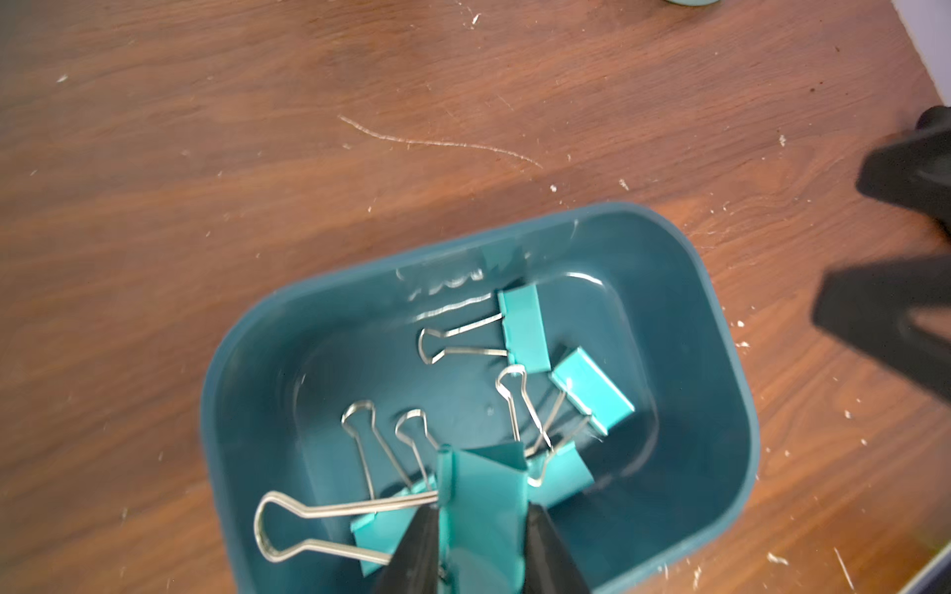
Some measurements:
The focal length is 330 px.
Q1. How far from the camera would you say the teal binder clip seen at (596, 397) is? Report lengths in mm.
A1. 216 mm

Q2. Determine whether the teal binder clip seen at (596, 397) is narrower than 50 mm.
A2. Yes

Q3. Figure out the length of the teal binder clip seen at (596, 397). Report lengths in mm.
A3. 53 mm

